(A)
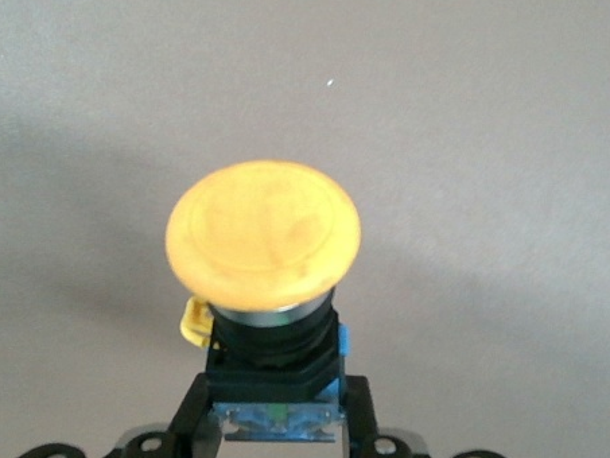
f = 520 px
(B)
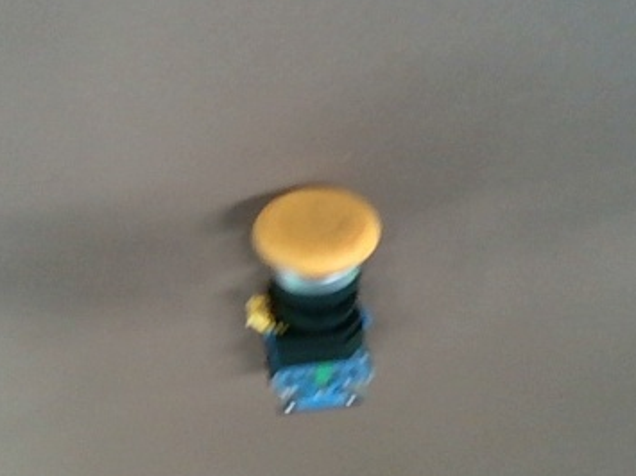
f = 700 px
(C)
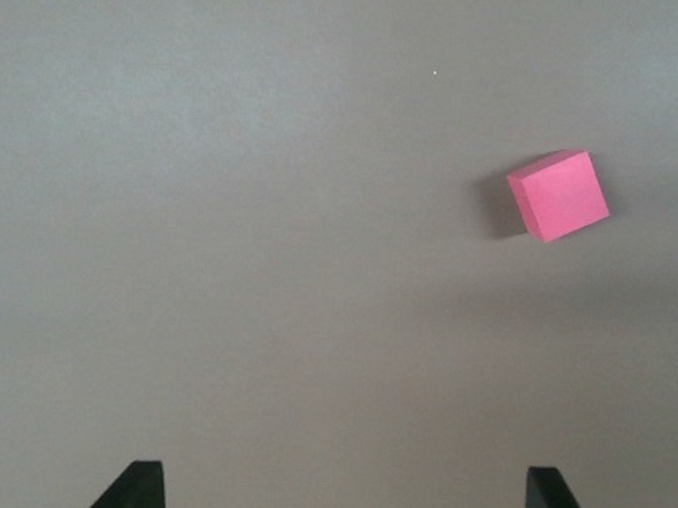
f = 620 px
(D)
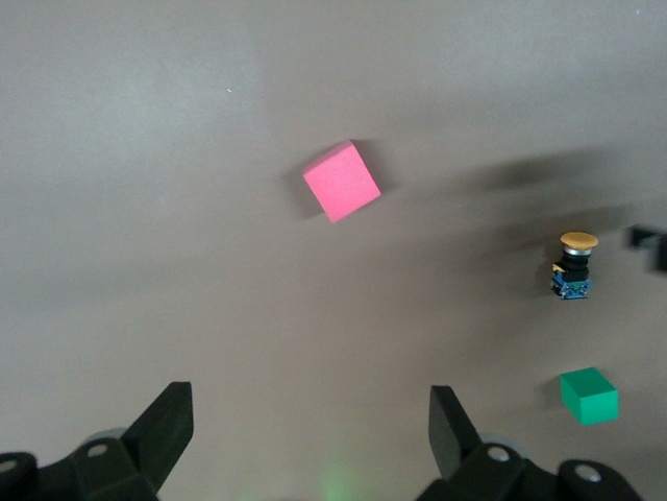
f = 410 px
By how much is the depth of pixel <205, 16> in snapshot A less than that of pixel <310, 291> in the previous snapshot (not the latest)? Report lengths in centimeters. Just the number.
35.5
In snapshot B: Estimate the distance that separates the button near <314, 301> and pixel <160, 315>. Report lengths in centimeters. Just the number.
6.5
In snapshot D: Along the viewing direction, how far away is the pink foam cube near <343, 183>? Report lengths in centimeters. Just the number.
41.1
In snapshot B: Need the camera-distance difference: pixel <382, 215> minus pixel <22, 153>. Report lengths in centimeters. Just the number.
3.8
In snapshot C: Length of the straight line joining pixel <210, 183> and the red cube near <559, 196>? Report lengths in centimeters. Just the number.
31.5
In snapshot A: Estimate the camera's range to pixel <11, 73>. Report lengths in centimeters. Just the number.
23.6
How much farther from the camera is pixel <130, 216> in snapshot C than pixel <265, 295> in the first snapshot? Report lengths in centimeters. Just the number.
50.0
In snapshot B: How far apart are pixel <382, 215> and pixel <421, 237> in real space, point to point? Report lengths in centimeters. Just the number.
1.9
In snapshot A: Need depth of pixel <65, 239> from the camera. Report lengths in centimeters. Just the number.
24.5
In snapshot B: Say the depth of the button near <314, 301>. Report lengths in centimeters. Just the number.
22.1
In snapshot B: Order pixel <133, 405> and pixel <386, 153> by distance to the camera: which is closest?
pixel <386, 153>
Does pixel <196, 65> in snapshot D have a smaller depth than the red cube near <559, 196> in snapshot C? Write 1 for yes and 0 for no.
1
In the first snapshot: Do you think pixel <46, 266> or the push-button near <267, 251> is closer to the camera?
push-button near <267, 251>
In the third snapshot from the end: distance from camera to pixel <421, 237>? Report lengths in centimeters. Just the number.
25.1
